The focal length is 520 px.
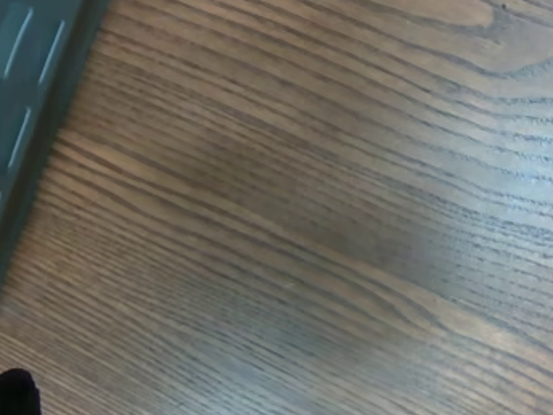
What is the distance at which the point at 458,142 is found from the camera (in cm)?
22.6

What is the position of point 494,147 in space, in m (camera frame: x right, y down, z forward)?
(0.096, -0.026, 0.224)

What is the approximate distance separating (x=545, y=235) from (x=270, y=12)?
0.158 m

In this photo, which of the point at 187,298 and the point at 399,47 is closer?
the point at 399,47

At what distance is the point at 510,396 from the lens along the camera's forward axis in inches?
9.19

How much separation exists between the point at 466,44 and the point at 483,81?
17mm

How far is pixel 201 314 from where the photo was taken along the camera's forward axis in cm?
25.7

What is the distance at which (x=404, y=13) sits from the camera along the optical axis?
0.225m

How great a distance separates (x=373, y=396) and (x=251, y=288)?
7.8 cm

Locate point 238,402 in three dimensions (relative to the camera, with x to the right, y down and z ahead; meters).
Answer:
(-0.018, 0.097, 0.258)

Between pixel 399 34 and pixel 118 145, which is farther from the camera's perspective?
pixel 118 145

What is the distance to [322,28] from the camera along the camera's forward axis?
0.762 feet

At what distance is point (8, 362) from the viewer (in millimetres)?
280

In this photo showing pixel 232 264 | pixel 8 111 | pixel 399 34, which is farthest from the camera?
pixel 232 264

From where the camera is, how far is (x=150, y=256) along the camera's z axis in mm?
259

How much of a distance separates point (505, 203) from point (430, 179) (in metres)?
0.035

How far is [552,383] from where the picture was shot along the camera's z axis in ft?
0.752

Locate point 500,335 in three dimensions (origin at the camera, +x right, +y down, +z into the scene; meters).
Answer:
(0.102, 0.058, 0.231)

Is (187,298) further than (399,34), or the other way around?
(187,298)

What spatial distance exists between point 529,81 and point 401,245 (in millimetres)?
90

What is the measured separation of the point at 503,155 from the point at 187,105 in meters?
0.145

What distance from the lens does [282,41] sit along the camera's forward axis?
23.6 centimetres

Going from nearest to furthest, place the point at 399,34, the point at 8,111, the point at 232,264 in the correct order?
the point at 8,111, the point at 399,34, the point at 232,264
